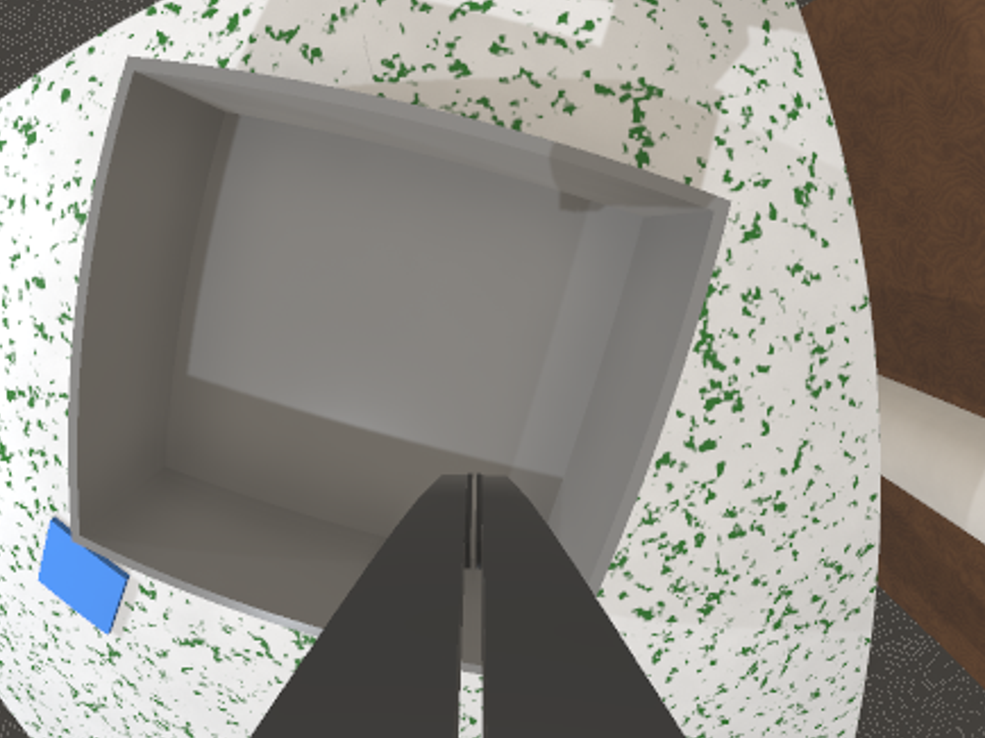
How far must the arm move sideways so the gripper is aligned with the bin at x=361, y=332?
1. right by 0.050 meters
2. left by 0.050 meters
2. left by 0.050 meters
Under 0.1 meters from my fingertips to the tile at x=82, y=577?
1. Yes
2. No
2. No
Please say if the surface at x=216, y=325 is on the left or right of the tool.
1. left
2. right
1. left
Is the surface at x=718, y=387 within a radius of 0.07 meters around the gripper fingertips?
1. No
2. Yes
1. No
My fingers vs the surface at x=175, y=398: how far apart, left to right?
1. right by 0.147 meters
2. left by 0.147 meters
2. left by 0.147 meters
